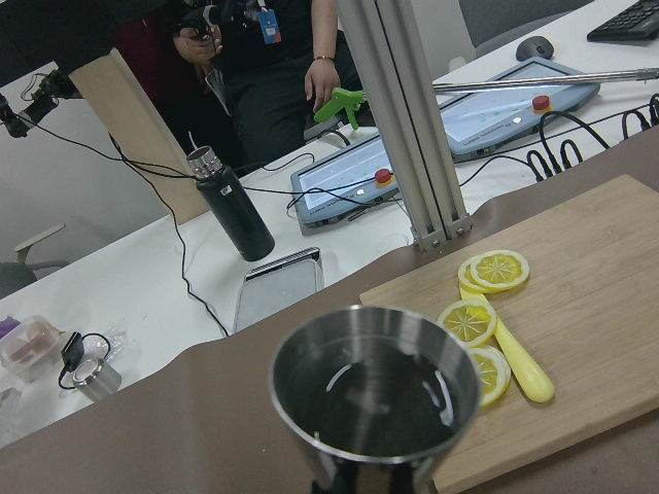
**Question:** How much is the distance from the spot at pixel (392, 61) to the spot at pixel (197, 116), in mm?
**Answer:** They're about 1249 millimetres apart.

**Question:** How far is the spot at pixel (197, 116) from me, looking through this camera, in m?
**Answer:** Its depth is about 1.573 metres.

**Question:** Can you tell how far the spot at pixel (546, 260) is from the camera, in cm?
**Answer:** Approximately 48.4 centimetres.

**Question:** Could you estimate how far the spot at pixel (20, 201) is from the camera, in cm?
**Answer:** 226.8 centimetres, roughly.

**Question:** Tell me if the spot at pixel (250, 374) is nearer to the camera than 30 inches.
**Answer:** Yes

